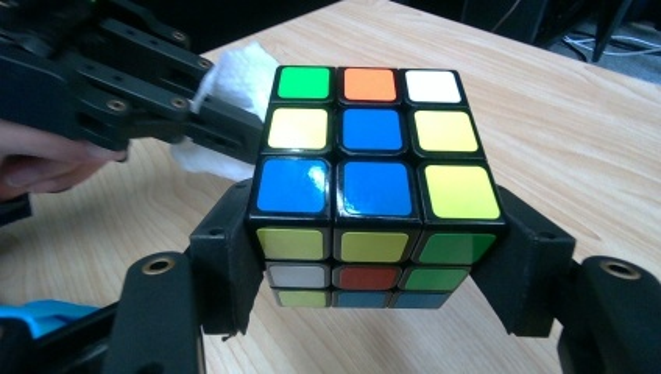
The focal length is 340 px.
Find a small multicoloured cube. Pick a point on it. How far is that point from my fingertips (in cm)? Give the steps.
Where the fingertips would meet: at (356, 206), depth ≈ 11.2 cm
Small multicoloured cube: at (374, 218), depth ≈ 6.3 cm
Forward = object depth - fingertip depth = 6.3 - 11.2 = -4.9 cm
Right of the fingertips ≈ 0.0 cm
Down from the fingertips ≈ -0.1 cm
Distance = √(forward² + right² + down²) = √((-4.9)² + 0.0² + (-0.1)²) = 4.9 cm
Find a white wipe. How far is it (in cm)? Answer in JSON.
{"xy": [237, 81], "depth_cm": 14.8}
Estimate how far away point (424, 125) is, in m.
0.077
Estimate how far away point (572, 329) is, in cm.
6.1
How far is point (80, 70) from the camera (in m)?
0.126
